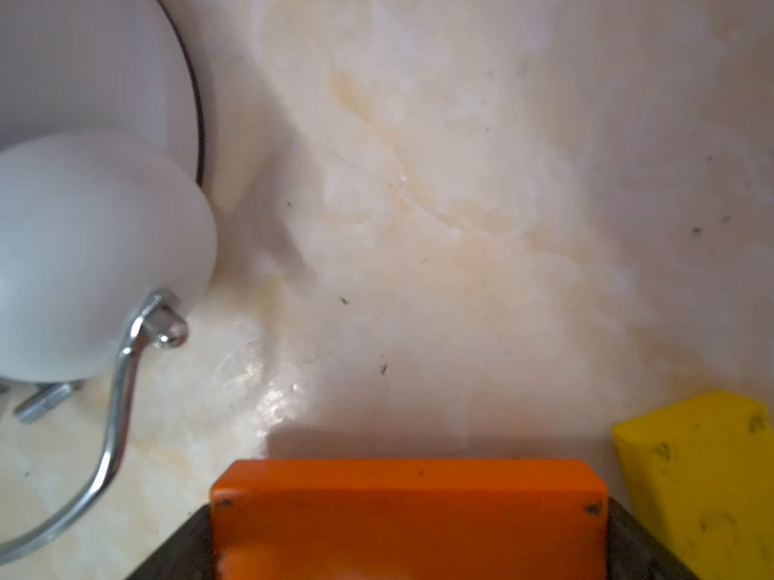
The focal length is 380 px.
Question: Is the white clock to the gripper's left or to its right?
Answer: left

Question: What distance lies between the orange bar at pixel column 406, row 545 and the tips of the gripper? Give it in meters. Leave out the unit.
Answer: 0.011

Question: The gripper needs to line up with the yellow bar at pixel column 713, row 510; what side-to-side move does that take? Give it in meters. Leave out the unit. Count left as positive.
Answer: -0.073

